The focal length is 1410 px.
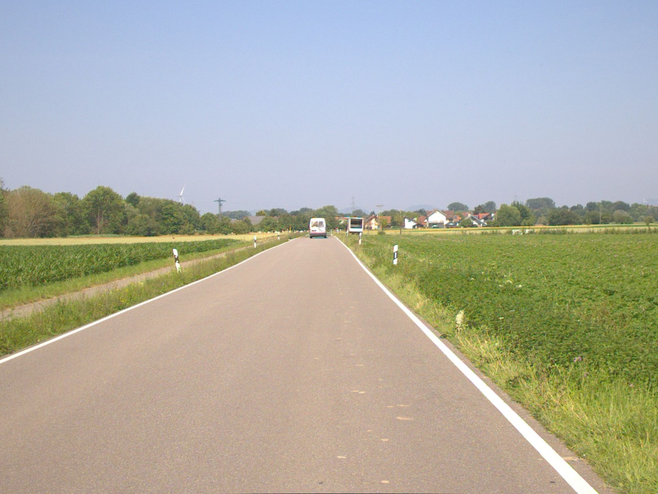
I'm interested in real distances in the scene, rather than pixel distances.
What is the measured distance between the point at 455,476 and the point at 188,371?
6869mm

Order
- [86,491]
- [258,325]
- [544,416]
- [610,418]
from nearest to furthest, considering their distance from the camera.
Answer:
[86,491] < [610,418] < [544,416] < [258,325]

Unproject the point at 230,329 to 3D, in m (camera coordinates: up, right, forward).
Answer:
(-1.24, -1.50, 21.38)

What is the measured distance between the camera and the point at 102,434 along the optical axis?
34.8 ft

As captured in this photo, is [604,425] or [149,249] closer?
[604,425]

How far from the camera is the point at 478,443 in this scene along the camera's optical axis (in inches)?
396

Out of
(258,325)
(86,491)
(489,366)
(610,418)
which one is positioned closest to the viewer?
(86,491)

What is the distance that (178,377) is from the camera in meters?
14.6

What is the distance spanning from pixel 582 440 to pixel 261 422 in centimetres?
256

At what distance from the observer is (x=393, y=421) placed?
1106 centimetres

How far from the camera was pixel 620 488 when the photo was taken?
27.2ft

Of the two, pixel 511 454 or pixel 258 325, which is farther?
pixel 258 325

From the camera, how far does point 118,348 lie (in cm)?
1880

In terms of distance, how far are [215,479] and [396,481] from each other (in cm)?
109

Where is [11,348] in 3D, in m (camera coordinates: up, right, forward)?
(-1.35, -4.26, 18.93)

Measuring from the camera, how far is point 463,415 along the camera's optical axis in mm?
11404

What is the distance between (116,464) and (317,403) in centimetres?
336

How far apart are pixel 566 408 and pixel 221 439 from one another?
2926mm

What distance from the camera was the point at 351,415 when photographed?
37.2ft

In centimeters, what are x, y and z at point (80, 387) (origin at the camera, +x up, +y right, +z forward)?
(-142, -252, 1434)

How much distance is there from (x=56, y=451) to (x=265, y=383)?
415 centimetres

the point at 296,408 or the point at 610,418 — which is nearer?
the point at 610,418

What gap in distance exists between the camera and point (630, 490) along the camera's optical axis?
26.4ft
